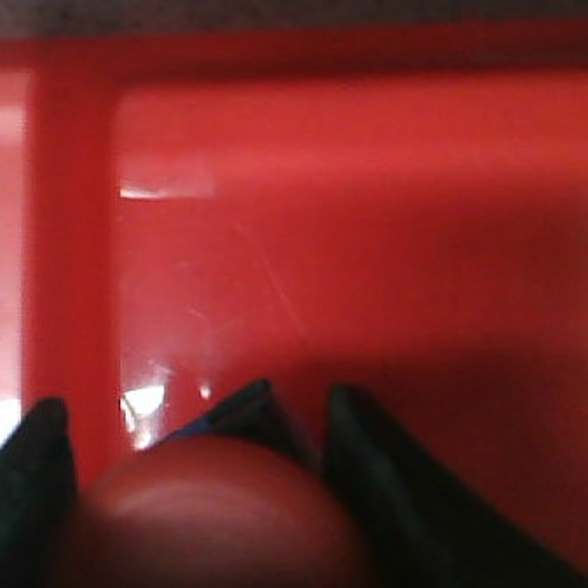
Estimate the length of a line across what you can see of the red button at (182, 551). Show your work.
Physical size: about 3.2 cm
Edges: (60, 551), (363, 551)
Apparent size = 363 - 60 = 303 px
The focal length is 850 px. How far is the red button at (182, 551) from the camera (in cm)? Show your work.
Depth = focal length * physical size / apparent size = 850 * 3.2 / 303 = 9.0 cm
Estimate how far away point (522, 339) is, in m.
0.184
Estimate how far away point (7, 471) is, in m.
0.092
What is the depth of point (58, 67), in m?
0.179
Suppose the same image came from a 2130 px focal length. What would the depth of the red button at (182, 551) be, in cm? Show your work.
Depth = focal length * physical size / apparent size = 2130 * 3.2 / 303 = 22.5 cm
